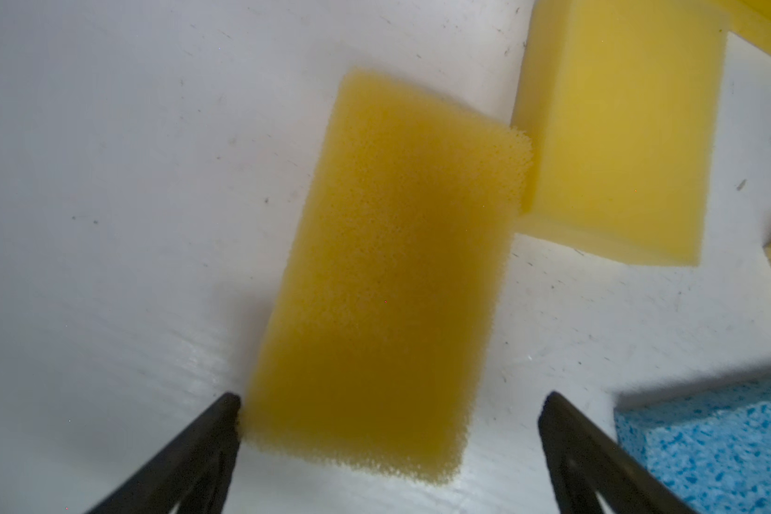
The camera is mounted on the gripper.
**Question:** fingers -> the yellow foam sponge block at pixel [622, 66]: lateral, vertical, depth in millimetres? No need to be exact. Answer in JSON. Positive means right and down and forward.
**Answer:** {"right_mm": 88, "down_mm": -85, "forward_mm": 66}

